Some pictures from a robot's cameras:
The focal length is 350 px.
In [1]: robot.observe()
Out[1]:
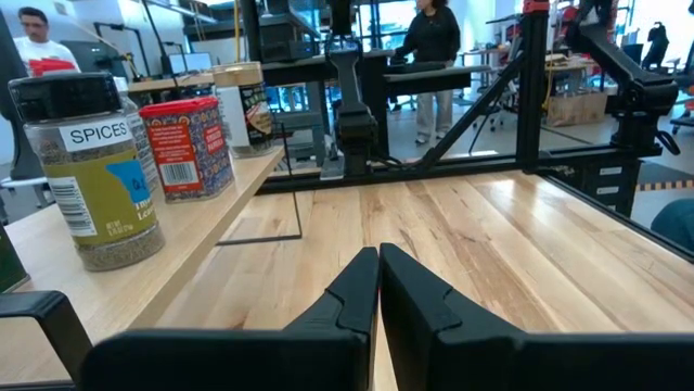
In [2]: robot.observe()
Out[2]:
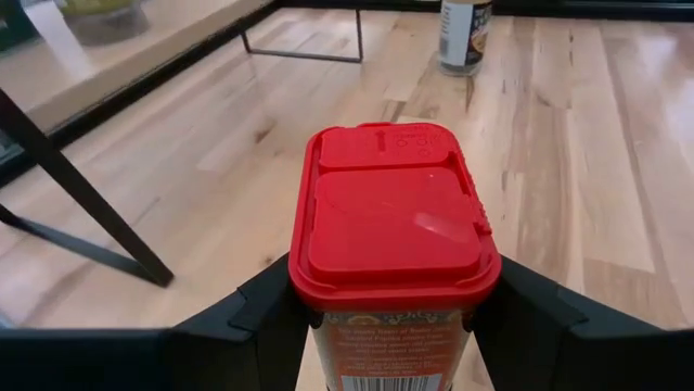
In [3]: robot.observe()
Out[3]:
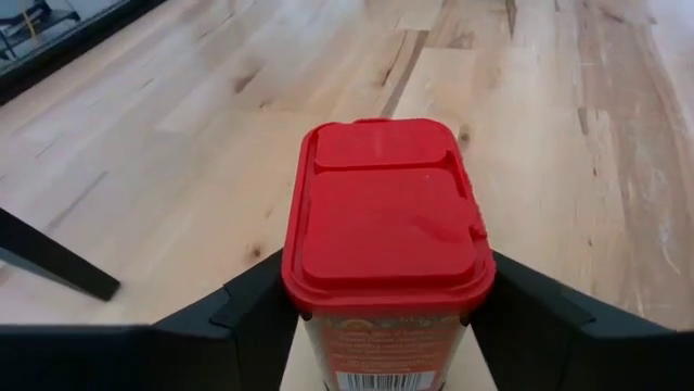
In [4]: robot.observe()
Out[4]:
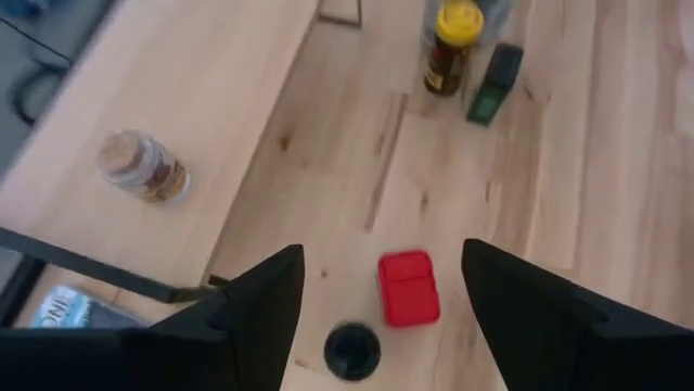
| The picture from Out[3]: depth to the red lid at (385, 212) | 0.082 metres |
